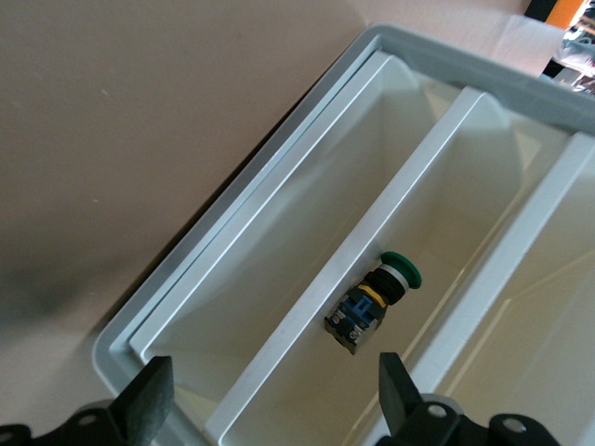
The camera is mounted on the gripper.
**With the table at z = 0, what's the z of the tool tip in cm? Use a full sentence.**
The tool tip's height over the table is 10.2 centimeters.

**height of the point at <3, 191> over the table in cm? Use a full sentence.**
The point at <3, 191> is 0.0 centimeters above the table.

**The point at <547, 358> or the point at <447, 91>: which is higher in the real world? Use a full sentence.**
Of the point at <547, 358> and the point at <447, 91>, the point at <547, 358> is higher.

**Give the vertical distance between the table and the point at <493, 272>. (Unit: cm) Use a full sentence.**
Relative to the table, the height of the point at <493, 272> is 15.4 centimeters.

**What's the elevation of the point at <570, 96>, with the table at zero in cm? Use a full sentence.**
Measured up from the table, the point at <570, 96> is at 13.3 centimeters.

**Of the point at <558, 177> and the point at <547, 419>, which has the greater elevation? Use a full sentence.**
The one that's higher is the point at <547, 419>.

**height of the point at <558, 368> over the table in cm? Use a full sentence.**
Measured up from the table, the point at <558, 368> is at 22.5 centimeters.

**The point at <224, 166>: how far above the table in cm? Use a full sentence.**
Measured up from the table, the point at <224, 166> is at 0.0 centimeters.

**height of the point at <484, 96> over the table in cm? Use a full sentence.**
Measured up from the table, the point at <484, 96> is at 9.5 centimeters.

